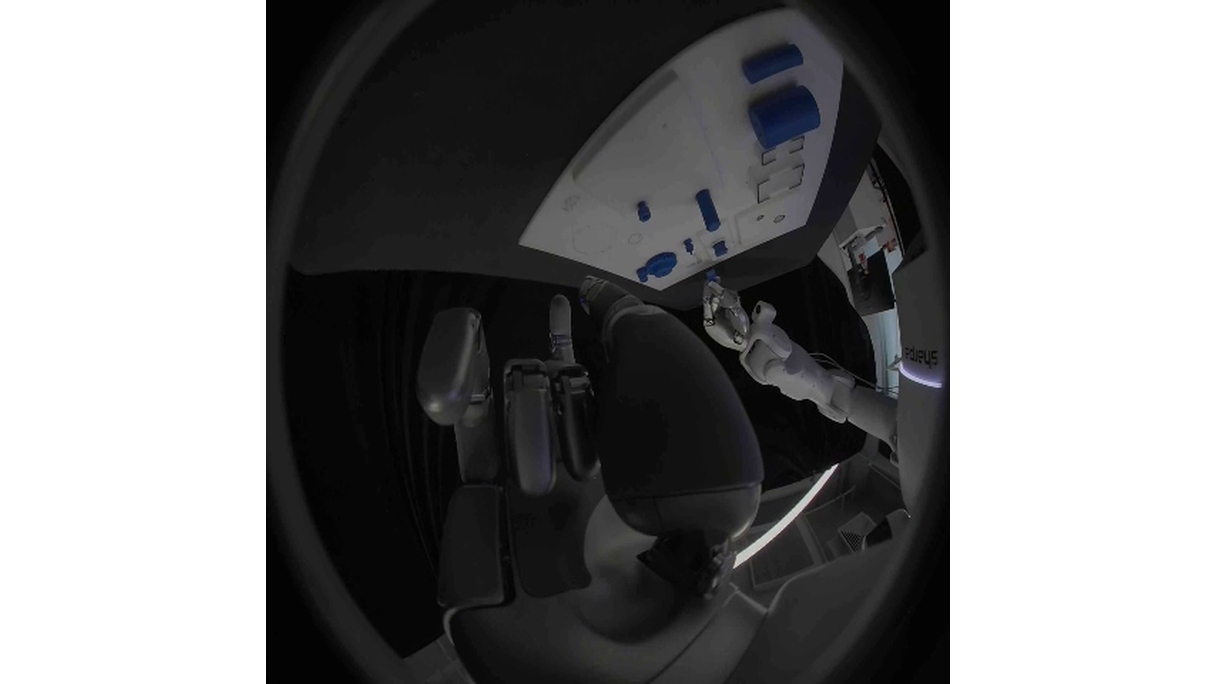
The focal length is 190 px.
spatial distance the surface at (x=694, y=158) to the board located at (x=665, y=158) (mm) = 29
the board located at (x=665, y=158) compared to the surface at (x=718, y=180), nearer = board located at (x=665, y=158)
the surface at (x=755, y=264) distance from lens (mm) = 438
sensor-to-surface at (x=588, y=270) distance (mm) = 343
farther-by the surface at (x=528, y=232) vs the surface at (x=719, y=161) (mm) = 59
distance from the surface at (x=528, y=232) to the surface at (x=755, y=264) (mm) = 585
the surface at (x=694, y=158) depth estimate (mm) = 134
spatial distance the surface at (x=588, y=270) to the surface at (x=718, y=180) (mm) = 242
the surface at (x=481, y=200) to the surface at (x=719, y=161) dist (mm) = 249
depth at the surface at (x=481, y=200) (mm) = 149
